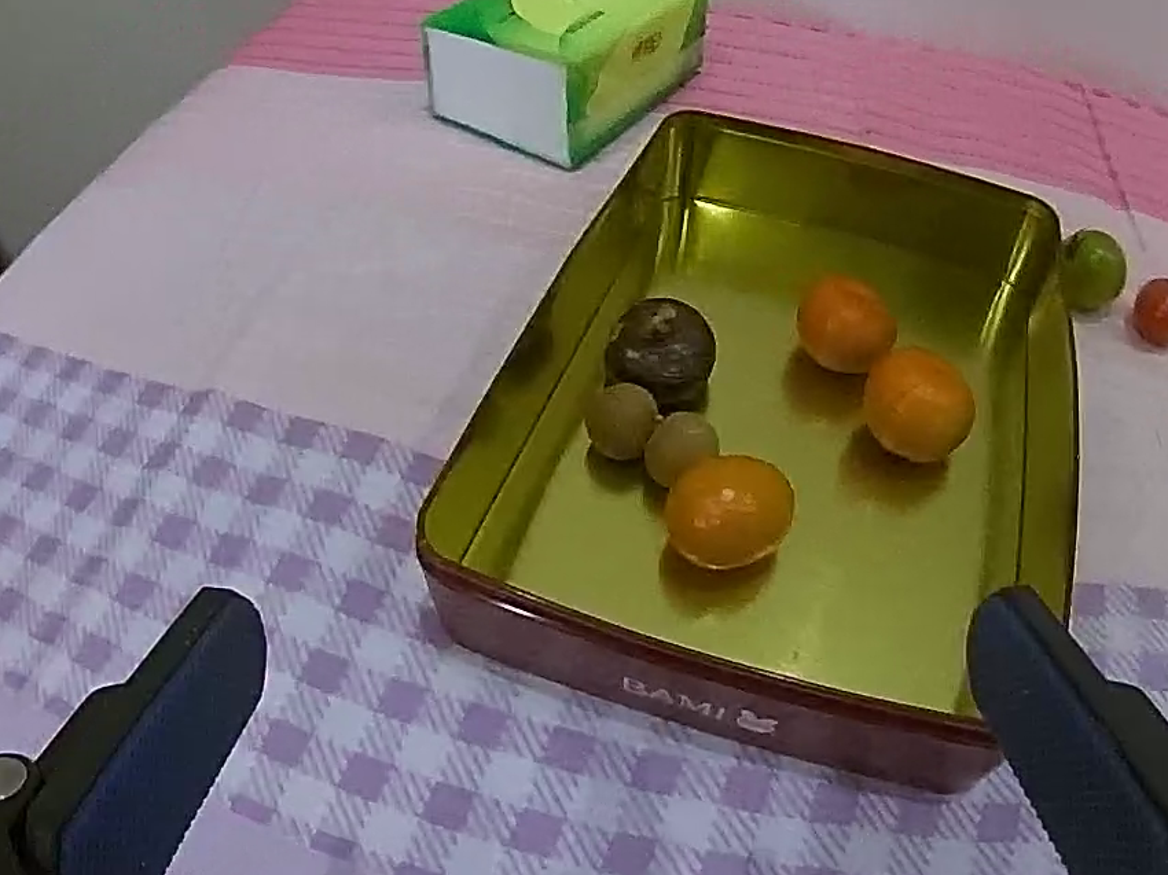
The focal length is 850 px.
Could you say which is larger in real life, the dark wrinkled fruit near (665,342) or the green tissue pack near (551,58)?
the green tissue pack

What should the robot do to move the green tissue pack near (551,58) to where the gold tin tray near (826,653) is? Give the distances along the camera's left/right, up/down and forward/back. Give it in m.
right: 0.093 m, down: 0.224 m, back: 0.132 m

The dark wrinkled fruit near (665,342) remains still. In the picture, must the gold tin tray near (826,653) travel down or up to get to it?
up

